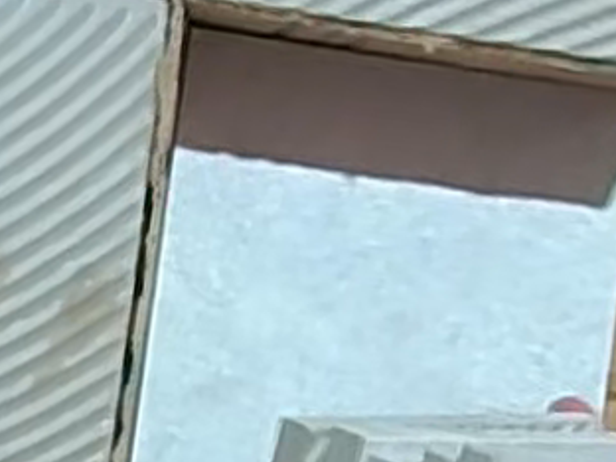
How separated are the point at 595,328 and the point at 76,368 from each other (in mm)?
169

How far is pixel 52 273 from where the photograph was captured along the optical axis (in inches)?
14.85

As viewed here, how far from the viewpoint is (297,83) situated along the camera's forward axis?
1.426ft

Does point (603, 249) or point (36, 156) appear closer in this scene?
point (36, 156)

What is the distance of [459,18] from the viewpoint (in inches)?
15.57

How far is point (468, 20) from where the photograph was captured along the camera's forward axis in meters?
0.396

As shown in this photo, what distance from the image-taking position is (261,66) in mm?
431

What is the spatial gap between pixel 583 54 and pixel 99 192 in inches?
5.65

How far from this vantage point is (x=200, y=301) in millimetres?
430

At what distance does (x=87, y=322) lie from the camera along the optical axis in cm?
37.9

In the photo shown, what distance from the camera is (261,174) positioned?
1.410 feet

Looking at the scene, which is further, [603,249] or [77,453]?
[603,249]

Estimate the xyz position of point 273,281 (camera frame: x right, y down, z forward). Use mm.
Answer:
(-11, 16, 433)

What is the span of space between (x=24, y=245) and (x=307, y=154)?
10.4cm

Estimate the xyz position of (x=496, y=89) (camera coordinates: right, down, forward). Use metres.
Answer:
(0.060, -0.045, 0.444)

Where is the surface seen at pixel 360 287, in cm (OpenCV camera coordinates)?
(1.7, 1.8, 43.6)

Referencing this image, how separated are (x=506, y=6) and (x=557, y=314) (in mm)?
104

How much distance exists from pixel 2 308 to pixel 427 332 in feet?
0.449

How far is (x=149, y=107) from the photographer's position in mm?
381

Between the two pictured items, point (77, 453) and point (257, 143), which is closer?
point (77, 453)

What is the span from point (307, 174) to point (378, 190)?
0.023 meters
